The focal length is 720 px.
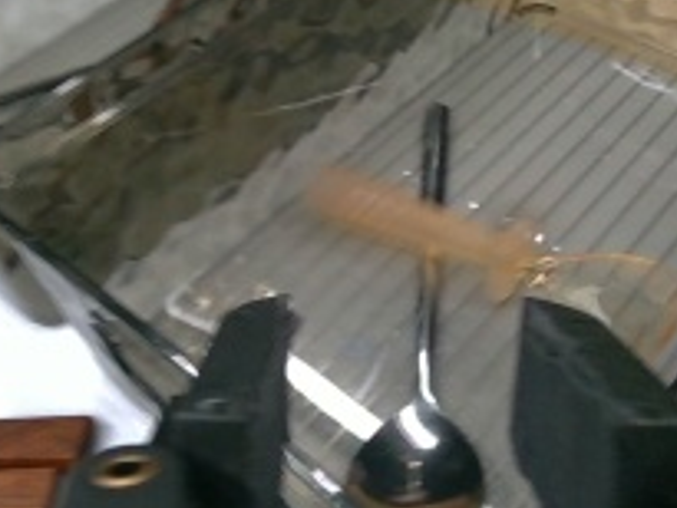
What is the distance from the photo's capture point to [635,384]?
0.253 ft

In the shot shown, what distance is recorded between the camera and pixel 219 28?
231mm

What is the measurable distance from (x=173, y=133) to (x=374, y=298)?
3.28 inches

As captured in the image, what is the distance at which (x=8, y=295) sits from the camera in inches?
9.45

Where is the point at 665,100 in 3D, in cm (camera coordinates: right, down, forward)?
(13.0, -6.1, 29.0)

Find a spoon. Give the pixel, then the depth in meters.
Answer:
[424,450], 0.192 meters

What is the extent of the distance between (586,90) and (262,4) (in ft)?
0.46

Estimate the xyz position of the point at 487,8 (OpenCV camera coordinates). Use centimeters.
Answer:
(6.4, -10.6, 31.8)

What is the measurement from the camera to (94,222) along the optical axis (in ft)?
0.70

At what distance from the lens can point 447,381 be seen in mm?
217

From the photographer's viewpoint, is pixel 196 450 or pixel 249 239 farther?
pixel 249 239

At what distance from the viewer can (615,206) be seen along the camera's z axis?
25.6 centimetres

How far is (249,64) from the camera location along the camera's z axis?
24.0 centimetres

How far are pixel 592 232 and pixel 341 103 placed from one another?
10.3cm

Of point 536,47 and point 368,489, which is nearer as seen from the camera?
point 368,489

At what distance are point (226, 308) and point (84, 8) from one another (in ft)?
0.68

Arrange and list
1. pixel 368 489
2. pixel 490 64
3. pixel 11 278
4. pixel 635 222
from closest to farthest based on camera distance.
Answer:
pixel 368 489, pixel 11 278, pixel 635 222, pixel 490 64

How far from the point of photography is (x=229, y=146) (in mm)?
243
